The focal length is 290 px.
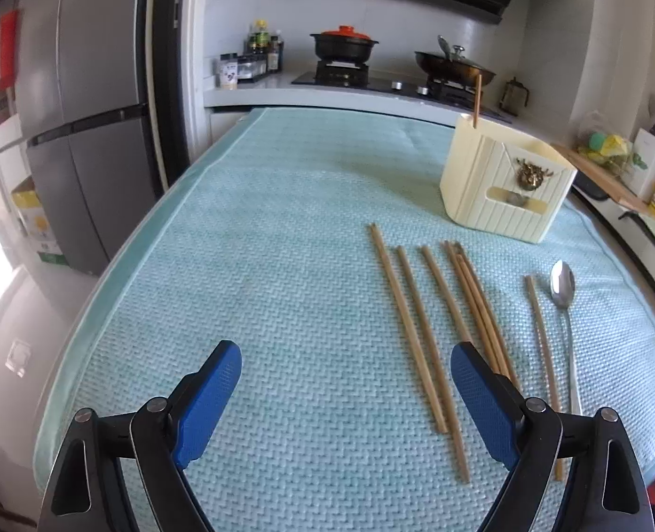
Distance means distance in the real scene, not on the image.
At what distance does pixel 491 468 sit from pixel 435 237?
0.837 ft

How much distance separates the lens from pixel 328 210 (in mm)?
349

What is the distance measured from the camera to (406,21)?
90.6 centimetres

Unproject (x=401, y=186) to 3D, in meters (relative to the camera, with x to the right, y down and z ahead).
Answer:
(0.109, -0.119, 0.411)

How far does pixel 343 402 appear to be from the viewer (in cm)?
17.8

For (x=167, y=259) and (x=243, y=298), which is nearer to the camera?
(x=243, y=298)

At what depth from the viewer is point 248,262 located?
0.891 ft

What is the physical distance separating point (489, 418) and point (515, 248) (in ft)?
1.040

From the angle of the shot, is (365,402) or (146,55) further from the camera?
(146,55)

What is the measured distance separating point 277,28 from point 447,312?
4.393 feet

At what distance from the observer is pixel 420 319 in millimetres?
232

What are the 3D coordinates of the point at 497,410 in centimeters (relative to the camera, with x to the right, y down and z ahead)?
(4.9, 4.3, 6.7)

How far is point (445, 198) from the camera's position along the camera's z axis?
0.378 m

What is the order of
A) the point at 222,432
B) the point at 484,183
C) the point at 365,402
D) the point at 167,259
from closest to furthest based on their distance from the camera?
the point at 222,432
the point at 365,402
the point at 167,259
the point at 484,183

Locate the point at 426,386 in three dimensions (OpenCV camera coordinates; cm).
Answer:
(6.9, 8.5, 18.4)

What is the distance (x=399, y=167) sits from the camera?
0.466m

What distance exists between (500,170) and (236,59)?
80.6 centimetres

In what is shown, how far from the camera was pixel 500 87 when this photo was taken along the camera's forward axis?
1.042m

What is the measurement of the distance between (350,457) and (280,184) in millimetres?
337

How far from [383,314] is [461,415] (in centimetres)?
10.6

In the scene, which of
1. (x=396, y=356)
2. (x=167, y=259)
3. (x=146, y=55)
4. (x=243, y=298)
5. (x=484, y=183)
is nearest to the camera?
(x=396, y=356)

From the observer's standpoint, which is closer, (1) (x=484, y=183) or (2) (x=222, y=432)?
(2) (x=222, y=432)

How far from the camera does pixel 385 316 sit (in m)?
0.236
